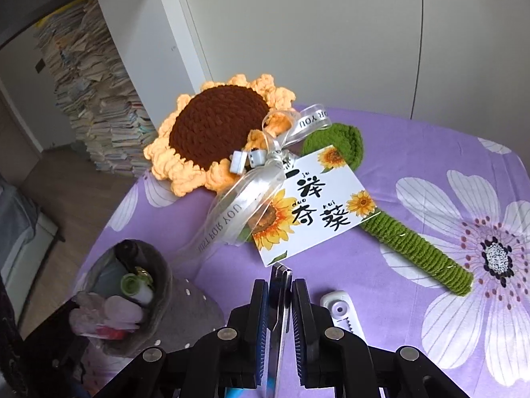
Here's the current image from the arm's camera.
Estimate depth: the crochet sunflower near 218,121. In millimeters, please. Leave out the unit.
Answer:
252
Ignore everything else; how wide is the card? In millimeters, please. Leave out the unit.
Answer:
102
